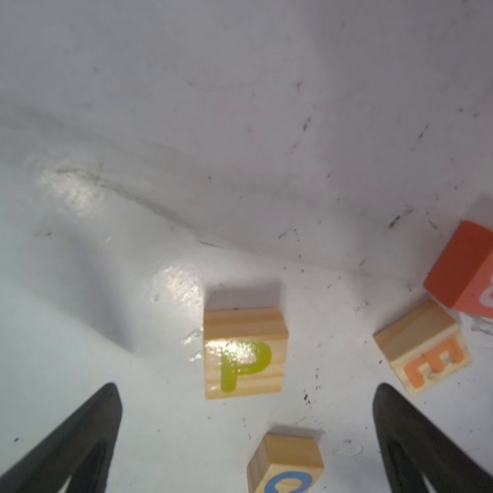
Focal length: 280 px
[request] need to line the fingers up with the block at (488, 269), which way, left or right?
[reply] Right.
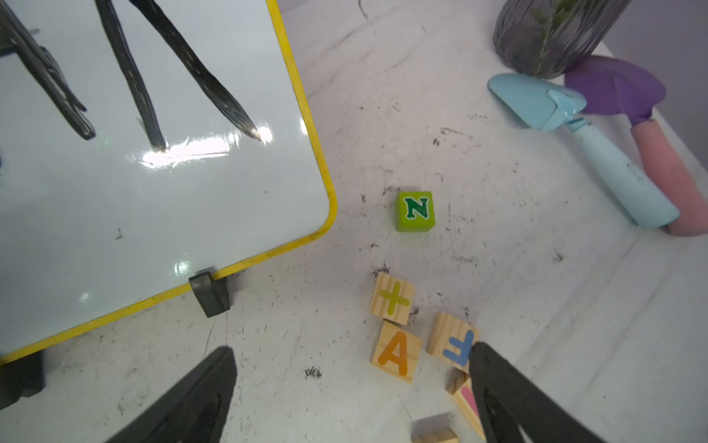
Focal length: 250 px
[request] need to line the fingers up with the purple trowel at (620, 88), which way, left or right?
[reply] Right.
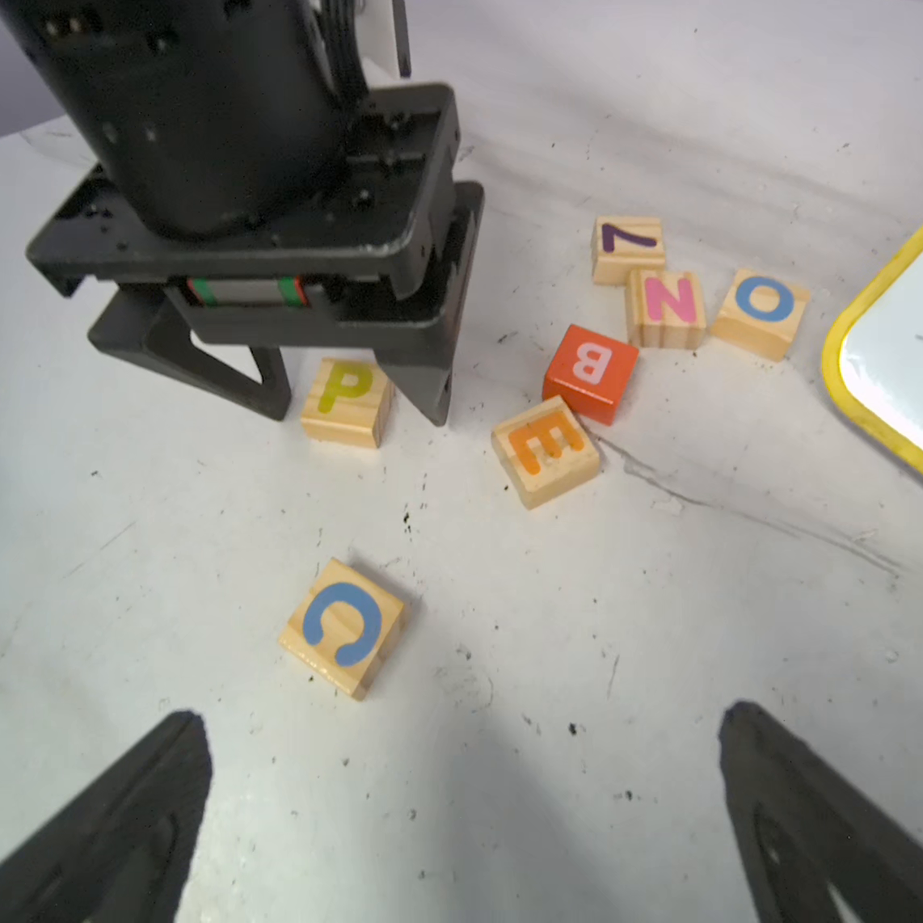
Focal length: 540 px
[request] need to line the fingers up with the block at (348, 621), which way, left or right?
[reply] Left.
